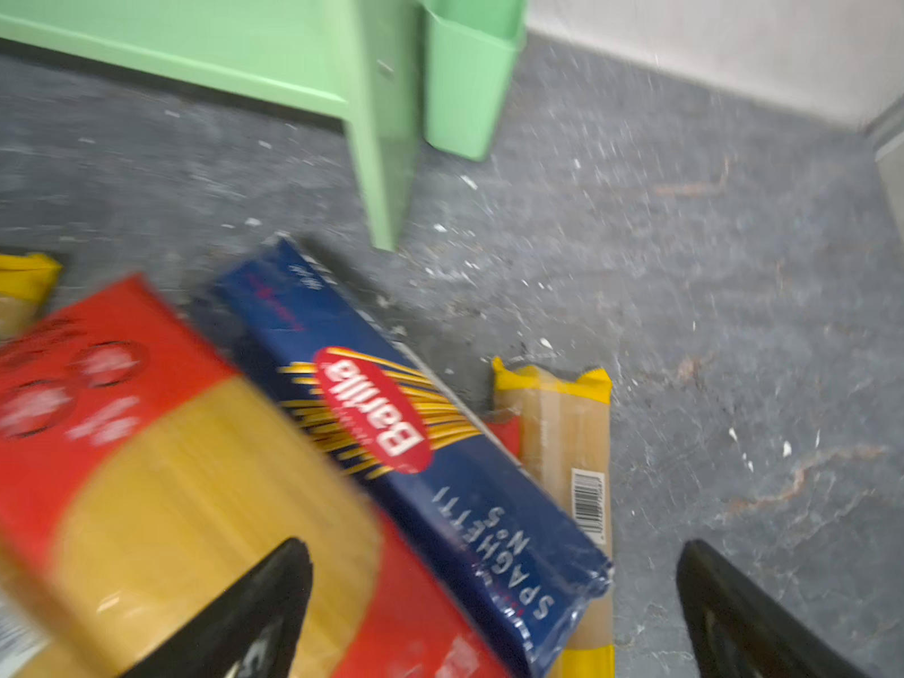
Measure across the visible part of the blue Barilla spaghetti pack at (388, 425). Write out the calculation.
Actual size ≈ 26.1 cm
Endpoints: (241, 263), (573, 629)
Apparent size = √((573 - 241)² + (629 - 263)²) = 494 px
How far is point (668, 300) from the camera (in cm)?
33.0
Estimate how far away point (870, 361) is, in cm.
35.3
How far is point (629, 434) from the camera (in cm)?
28.2
